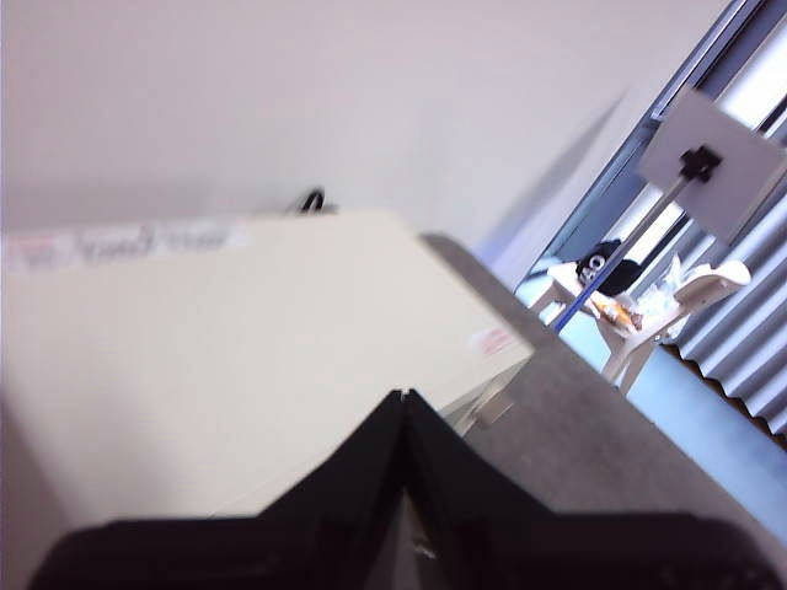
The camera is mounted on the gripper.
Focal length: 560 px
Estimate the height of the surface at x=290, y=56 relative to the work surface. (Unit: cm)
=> About 5.8cm
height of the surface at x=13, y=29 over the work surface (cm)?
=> About 4.0cm
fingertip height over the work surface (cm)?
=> About 14.5cm
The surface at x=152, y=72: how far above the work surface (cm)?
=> About 2.1cm
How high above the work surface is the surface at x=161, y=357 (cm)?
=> About 0.0cm
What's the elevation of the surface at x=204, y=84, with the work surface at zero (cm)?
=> About 1.7cm
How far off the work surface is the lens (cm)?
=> About 23.1cm
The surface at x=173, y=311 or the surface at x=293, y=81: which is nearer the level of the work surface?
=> The surface at x=173, y=311
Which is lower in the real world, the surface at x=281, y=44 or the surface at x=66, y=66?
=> The surface at x=66, y=66
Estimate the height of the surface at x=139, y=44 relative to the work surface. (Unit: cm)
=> About 4.3cm
